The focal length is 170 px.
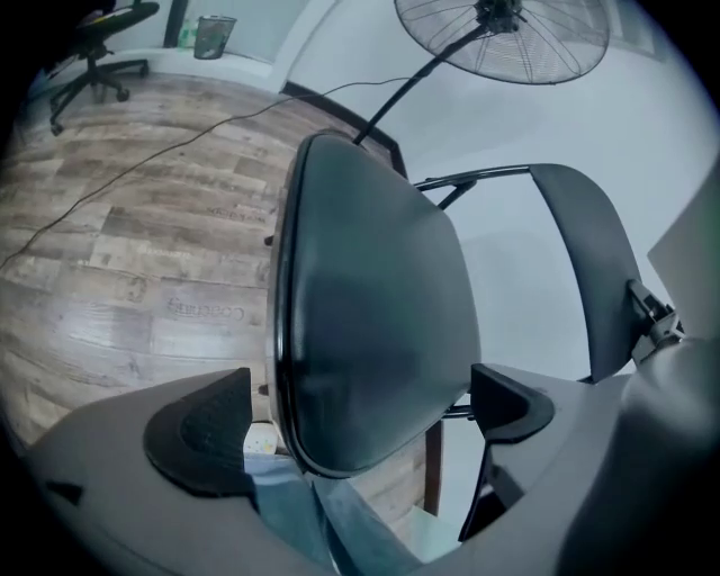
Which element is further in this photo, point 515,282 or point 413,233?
point 515,282

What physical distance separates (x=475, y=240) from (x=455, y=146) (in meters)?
0.585

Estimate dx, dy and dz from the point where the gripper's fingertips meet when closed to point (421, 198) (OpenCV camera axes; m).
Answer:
(0.093, -0.209, 0.161)

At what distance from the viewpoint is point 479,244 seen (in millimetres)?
631

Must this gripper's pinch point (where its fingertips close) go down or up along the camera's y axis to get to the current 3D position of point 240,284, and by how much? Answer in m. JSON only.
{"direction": "up", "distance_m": 0.063}

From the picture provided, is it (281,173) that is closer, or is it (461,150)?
(281,173)

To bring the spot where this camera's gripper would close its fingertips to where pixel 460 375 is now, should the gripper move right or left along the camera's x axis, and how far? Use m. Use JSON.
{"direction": "right", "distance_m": 0.137}

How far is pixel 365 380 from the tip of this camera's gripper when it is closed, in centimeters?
2.0

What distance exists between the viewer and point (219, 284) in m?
0.385

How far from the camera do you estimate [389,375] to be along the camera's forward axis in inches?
5.22

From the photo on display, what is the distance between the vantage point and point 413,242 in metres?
0.206

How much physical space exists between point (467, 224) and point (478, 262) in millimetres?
189

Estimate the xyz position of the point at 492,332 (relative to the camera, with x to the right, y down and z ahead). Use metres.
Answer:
(0.493, 0.174, 0.555)

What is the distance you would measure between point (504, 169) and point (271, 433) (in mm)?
824

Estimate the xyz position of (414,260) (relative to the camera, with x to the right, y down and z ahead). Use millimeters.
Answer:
(60, -32, 197)

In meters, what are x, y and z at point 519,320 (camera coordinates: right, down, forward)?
(0.558, 0.118, 0.482)

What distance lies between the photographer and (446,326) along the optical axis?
8.33 inches

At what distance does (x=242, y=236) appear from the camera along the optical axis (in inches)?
17.55

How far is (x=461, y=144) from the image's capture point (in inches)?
27.13

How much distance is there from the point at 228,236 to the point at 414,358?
568 millimetres

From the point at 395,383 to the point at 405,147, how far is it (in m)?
1.454

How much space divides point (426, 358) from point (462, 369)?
11.2cm

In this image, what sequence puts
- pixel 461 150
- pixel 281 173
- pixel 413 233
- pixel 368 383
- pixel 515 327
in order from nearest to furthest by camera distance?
pixel 368 383, pixel 413 233, pixel 515 327, pixel 281 173, pixel 461 150

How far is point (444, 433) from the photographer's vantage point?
60.8 centimetres

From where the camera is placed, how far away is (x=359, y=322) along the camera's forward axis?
127mm

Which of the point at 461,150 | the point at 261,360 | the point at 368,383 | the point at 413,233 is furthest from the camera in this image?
the point at 461,150

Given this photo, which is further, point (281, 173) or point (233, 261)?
point (281, 173)
